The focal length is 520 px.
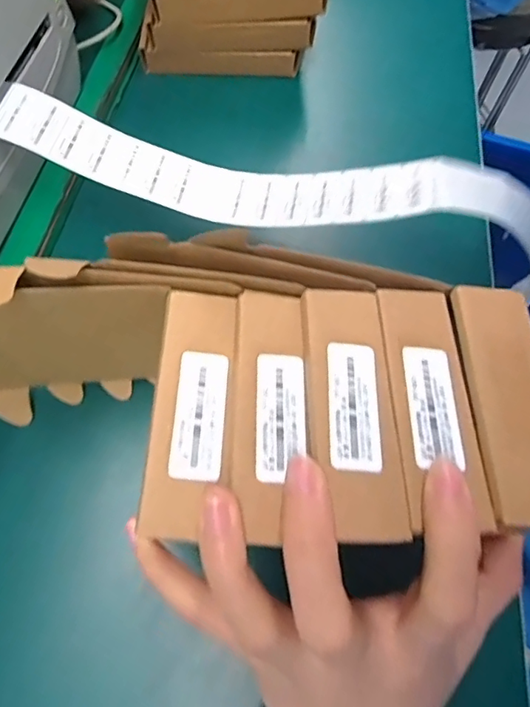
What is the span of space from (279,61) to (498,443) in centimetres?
33.5

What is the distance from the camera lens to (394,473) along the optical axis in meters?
0.183

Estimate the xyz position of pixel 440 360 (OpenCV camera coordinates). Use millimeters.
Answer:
(62, 0, 197)

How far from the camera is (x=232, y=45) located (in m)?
0.369

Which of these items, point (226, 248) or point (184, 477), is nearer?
point (184, 477)

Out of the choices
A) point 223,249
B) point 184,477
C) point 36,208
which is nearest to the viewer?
point 184,477

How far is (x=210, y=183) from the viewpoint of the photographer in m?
0.319

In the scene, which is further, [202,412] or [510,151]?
[510,151]

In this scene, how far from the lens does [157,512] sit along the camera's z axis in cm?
17.9

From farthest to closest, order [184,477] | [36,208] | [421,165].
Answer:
[36,208] → [421,165] → [184,477]

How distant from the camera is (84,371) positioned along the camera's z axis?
31.0 cm

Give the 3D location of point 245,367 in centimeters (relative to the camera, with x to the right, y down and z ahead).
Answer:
(-0.7, 0.3, 19.4)

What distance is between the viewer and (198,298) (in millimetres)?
198

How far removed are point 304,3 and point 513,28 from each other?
2.253 feet

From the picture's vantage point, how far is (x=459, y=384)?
0.644 feet

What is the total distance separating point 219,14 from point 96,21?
5.14 inches

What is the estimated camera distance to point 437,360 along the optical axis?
0.197m

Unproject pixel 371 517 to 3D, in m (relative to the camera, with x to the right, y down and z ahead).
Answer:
(0.031, 0.045, 0.178)

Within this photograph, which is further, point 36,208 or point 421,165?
point 36,208

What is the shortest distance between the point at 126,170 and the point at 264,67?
17.6 centimetres

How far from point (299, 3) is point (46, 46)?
0.185 metres

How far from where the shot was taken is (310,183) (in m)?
0.314

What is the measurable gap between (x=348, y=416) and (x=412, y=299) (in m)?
0.055
